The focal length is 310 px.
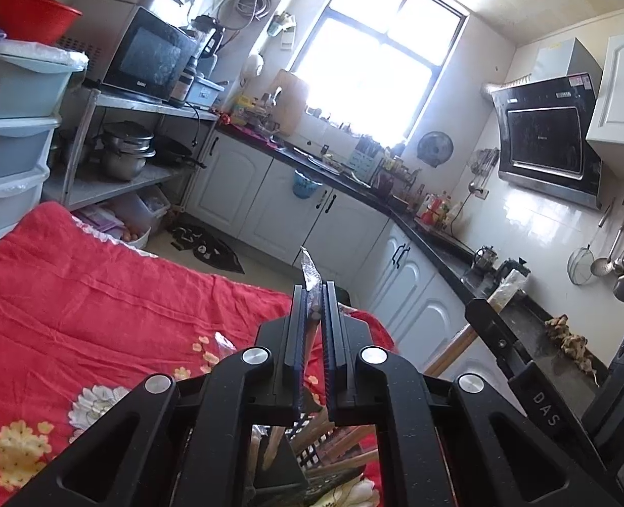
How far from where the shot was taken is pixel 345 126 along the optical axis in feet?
7.550

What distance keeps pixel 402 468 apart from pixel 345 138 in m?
2.470

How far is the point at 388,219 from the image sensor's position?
1.957m

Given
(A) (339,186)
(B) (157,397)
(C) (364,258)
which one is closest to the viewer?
(B) (157,397)

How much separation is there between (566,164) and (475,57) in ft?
5.325

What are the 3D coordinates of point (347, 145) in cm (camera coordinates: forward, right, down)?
(232.8, 28.1, -83.7)

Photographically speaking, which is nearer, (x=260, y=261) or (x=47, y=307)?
(x=47, y=307)

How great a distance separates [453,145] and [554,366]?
6.771 feet

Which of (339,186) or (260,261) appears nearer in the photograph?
(339,186)

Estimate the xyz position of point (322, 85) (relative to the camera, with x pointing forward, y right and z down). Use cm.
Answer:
(224.9, 9.1, -134.6)

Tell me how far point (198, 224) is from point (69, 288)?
1722mm

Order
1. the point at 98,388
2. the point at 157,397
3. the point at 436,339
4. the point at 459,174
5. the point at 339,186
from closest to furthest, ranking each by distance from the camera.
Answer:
the point at 157,397 → the point at 98,388 → the point at 436,339 → the point at 339,186 → the point at 459,174

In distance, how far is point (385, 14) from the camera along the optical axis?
204.8 centimetres

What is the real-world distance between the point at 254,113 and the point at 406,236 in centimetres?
136.2

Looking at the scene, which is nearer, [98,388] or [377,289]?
[98,388]

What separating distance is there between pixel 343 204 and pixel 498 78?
1.924 metres

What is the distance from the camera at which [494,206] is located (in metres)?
1.784

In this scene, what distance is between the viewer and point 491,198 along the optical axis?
184.3 cm

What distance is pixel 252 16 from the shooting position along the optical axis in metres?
1.601

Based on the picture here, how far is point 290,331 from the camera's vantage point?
97mm

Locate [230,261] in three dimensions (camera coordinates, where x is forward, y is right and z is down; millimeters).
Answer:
(1912, -507, 52)

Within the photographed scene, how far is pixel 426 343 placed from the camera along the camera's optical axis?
1.042 meters

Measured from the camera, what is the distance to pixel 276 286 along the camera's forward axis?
1.950 meters
